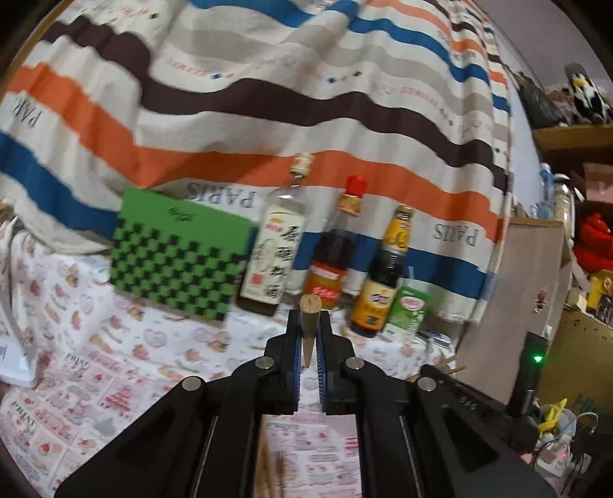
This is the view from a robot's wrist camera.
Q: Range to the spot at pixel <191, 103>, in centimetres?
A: Approximately 28.3 cm.
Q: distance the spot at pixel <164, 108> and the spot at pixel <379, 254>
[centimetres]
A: Looks like 44.6 cm.
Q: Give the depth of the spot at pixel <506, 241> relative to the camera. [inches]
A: Roughly 15.5 in from the viewpoint.
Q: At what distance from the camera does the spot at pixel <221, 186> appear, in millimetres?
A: Maybe 388 mm.
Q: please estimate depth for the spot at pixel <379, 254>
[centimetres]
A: Approximately 40.1 cm.
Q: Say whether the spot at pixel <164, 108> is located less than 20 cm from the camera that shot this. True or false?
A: False.
